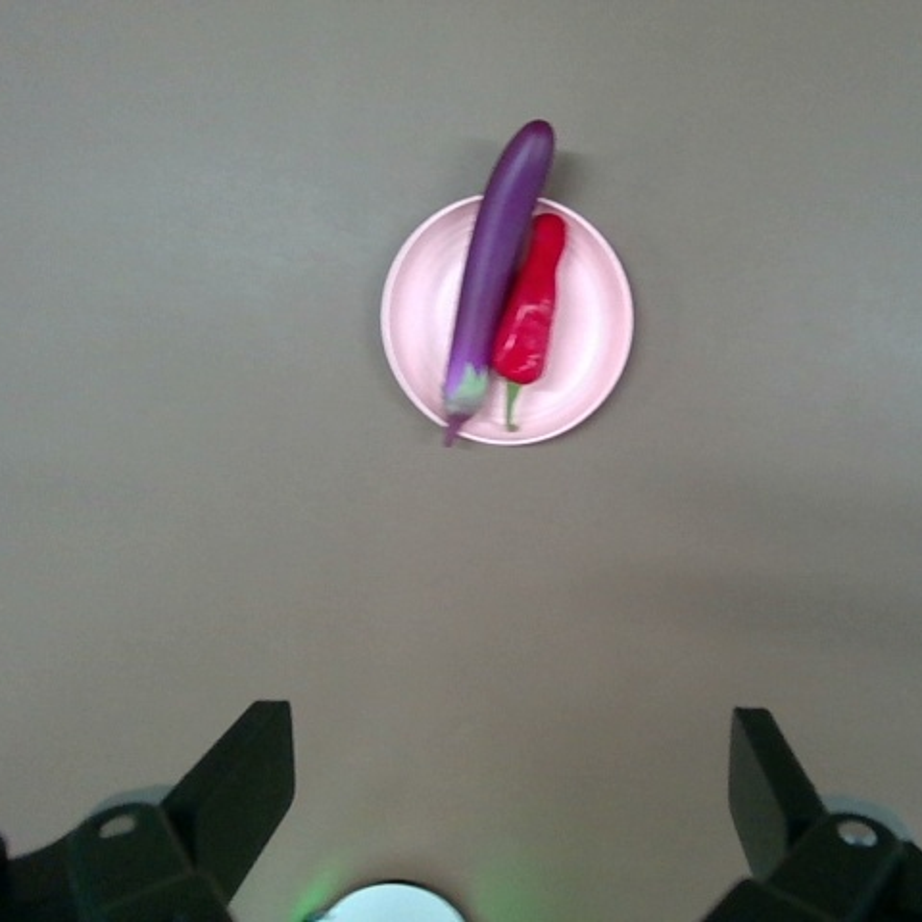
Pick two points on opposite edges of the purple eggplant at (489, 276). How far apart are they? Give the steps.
Physical span ~ 24.2 cm
Endpoints: (445, 433), (533, 121)
Apparent span = sqrt((533 - 445)**2 + (433 - 121)**2) = 324 px
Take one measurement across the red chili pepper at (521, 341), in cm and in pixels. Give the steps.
Physical span ~ 16.7 cm
Endpoints: (507, 423), (545, 213)
Apparent span = sqrt((545 - 507)**2 + (423 - 213)**2) = 213 px
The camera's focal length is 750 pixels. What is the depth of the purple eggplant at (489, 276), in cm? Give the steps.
Distance = focal length * physical span / apparent span = 750 * 24.2 / 324 = 56.0 cm
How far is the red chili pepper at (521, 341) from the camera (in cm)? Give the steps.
Distance = focal length * physical span / apparent span = 750 * 16.7 / 213 = 58.8 cm
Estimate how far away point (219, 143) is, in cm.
58.9
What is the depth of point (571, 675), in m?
0.67
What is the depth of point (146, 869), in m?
0.09
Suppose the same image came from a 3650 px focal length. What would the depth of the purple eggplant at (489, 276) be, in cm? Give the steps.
Distance = focal length * physical span / apparent span = 3650 * 24.2 / 324 = 272.6 cm
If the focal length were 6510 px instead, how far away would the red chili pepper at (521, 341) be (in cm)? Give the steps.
Distance = focal length * physical span / apparent span = 6510 * 16.7 / 213 = 510.4 cm
